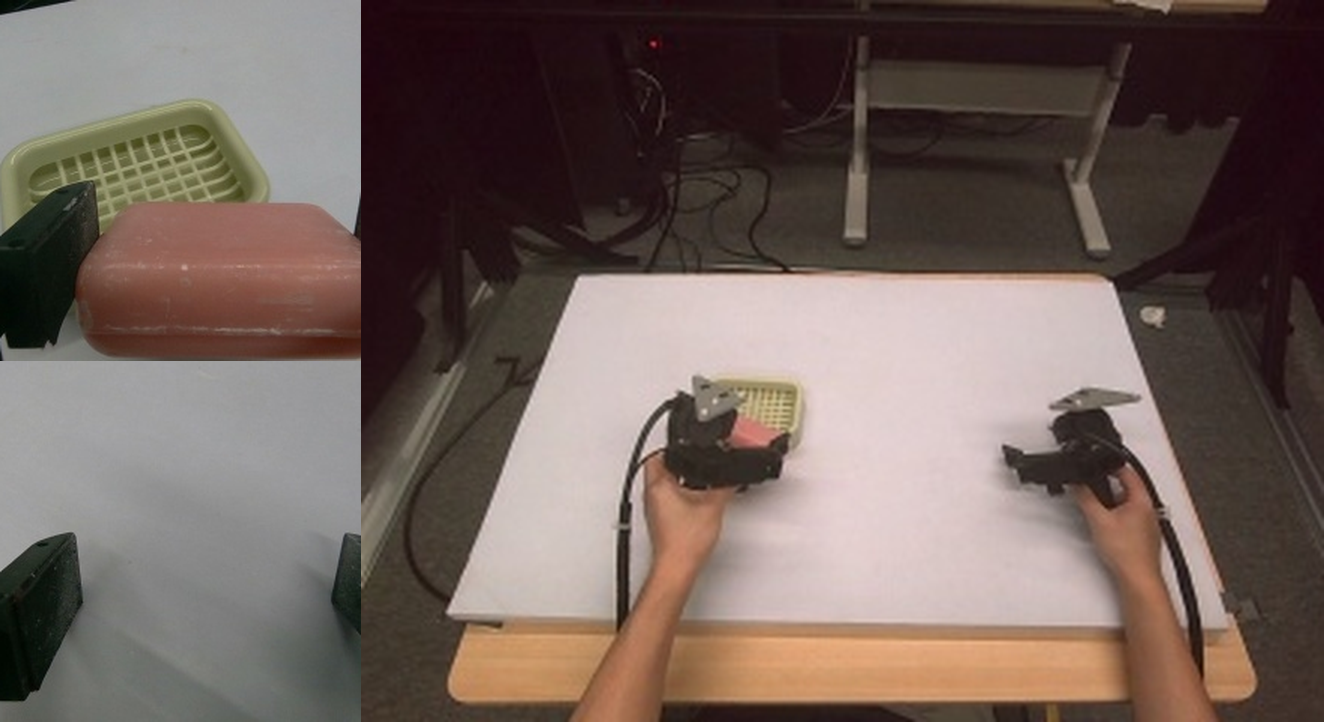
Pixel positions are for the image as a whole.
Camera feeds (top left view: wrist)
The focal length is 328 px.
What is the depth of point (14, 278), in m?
0.06
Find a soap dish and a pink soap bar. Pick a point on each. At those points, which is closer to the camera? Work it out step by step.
Soap dish: at (139, 161), depth ≈ 18.7 cm
Pink soap bar: at (236, 277), depth ≈ 6.8 cm
Comparison: 6.8 < 18.7
Closer: pink soap bar
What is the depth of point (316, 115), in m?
0.23
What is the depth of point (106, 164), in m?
0.18
